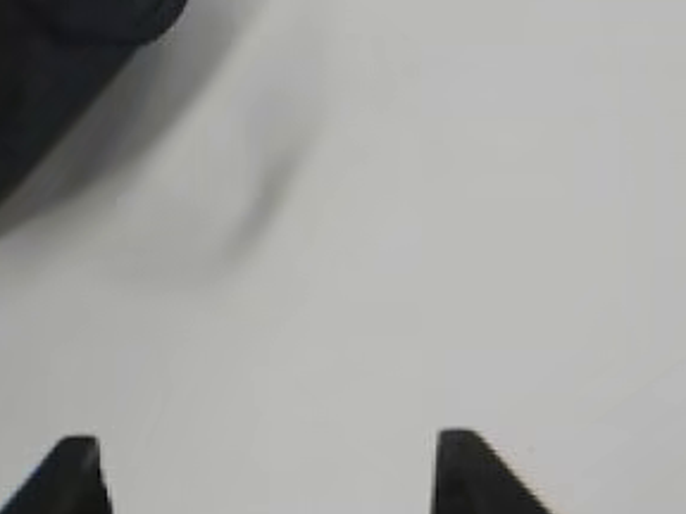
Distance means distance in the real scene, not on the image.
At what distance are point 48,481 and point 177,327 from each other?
1.239 feet

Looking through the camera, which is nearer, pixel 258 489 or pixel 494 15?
pixel 258 489

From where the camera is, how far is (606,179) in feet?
1.78

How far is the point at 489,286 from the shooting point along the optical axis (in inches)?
19.75

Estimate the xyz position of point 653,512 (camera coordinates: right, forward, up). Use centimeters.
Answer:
(11.5, 44.1, -9.5)

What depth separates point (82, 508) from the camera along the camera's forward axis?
0.10 metres

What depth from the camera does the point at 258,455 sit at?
1.459 feet

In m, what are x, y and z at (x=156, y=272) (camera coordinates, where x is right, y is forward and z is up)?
(-0.080, 0.495, -0.007)

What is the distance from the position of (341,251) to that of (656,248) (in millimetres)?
137

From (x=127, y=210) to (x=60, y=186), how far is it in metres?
0.03

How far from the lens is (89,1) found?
1.658 ft

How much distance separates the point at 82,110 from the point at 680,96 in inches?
11.31

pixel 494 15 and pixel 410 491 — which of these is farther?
pixel 494 15

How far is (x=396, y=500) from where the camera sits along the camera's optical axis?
437 millimetres

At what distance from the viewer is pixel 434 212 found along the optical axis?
20.67 inches

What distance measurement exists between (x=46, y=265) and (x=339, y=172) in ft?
0.46

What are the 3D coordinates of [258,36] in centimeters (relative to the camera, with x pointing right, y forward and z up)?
(-4.3, 58.9, 11.1)

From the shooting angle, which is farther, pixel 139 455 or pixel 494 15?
pixel 494 15

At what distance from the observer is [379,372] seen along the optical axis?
18.56 inches

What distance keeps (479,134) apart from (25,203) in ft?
0.70

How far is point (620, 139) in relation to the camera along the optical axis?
1.835 feet
